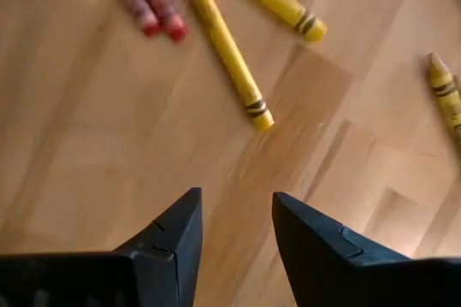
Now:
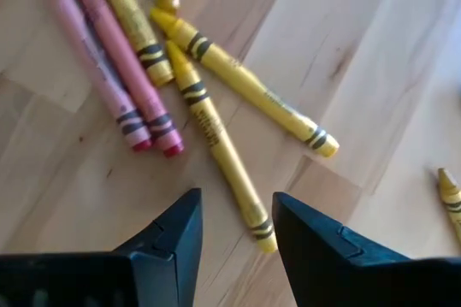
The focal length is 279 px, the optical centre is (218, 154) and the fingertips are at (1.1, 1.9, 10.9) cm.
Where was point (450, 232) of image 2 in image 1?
[438, 115]
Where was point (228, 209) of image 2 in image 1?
[227, 95]
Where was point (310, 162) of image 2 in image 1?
[301, 49]
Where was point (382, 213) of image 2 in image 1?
[372, 98]
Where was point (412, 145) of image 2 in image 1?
[402, 31]
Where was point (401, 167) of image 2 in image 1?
[390, 52]
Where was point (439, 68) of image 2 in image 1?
out of view
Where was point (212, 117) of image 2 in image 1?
[209, 5]
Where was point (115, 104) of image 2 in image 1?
out of view
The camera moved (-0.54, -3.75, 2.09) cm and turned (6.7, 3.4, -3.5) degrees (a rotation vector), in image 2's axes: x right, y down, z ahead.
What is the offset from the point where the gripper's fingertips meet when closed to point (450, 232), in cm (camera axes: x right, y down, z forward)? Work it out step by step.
Match in image 1: (438, 115)
Lens distortion: small
Without the rotation = (438, 115) rotated by (-6.7, -3.4, 3.5) degrees = (412, 161)
Shift in y = 161 − 232 = -71 px
Pixels from centre = 161 − 154 = 7 px
Depth = (focal length × move down − pixels from centre × move ahead) / shift = (279 × (-3.75) − 7 × 2.09) / (-71) = (-1046.25 − 14.63) / (-71) = -1060.88 / (-71) = 14.9 cm
Right of the camera ≈ 12.6 cm
Down from the camera ≈ 4.2 cm
Offset = (right, down, depth) − fingertips = (12.6, 4.2, 14.9) − (1.1, 1.9, 10.9) = (11.5, 2.3, 4.0) cm
Between the fingers? no
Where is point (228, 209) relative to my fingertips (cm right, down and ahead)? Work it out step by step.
Match in image 1: (227, 95)
Lens distortion: small
Without the rotation = (227, 95) rotated by (-6.7, -3.4, 3.5) degrees = (213, 129)
Shift in y = 129 − 209 = -80 px
Pixels from centre = 129 − 154 = -25 px
Depth = (focal length × move down − pixels from centre × move ahead) / shift = (279 × (-3.75) − (-25) × 2.09) / (-80) = (-1046.25 − (-52.25)) / (-80) = -994 / (-80) = 12.4 cm
Right of the camera = (x − centre x) × depth / focal length = (228 − 218) × 12.4 / 279 = 0.4 cm
Down from the camera = (y − centre y) × depth / focal length = (209 − 154) × 12.4 / 279 = 2.4 cm
Offset = (right, down, depth) − fingertips = (0.4, 2.4, 12.4) − (1.1, 1.9, 10.9) = (-0.7, 0.5, 1.5) cm
Between the fingers? maybe
